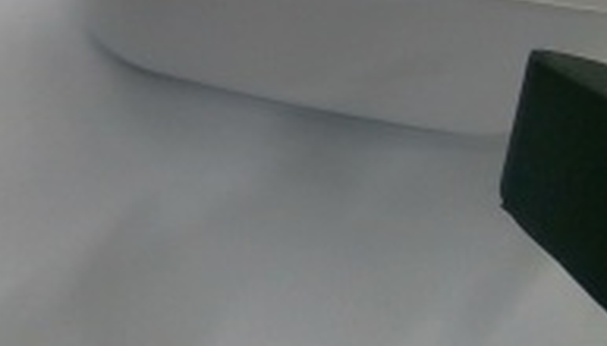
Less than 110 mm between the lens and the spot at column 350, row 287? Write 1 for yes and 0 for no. 0
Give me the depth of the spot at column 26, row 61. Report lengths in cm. It's 15.4 cm away.
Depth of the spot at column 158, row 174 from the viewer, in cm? Depth: 14.9 cm.
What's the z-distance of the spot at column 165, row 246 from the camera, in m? 0.143 m from the camera.
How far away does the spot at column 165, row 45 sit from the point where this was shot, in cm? 14.6 cm or so.
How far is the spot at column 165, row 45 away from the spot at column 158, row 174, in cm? About 2.9 cm, straight-line.
